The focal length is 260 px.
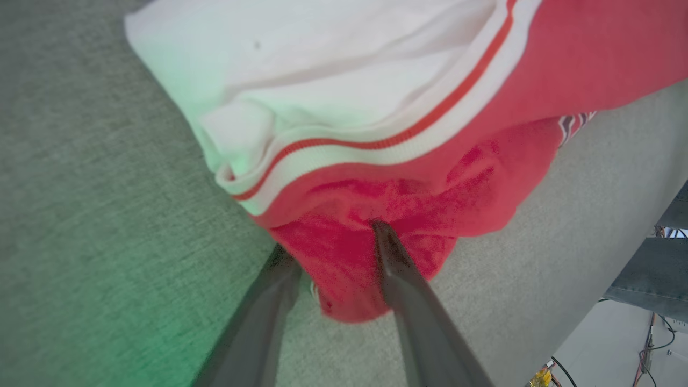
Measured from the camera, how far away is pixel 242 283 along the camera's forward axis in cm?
9.2

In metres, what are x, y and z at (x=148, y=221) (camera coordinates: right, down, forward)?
(-0.064, 0.013, 0.085)

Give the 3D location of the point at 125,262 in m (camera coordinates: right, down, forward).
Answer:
(-0.071, 0.027, 0.084)

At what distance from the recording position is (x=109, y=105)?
0.258ft

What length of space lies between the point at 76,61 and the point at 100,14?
0.052 ft

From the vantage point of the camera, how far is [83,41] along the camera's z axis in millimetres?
74

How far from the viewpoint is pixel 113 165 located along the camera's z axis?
0.080 metres

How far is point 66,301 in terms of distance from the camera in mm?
78

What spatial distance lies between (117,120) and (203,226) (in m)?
0.042

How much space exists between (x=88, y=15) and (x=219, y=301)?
0.329 ft

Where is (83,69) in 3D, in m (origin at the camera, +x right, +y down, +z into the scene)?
(-0.078, -0.034, 0.075)

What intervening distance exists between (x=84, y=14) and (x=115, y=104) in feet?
0.090

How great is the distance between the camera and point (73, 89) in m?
0.075

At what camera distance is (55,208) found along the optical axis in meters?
0.075

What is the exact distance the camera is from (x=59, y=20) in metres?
0.072

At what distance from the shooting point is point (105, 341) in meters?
0.083

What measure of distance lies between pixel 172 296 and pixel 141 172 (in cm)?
4.4
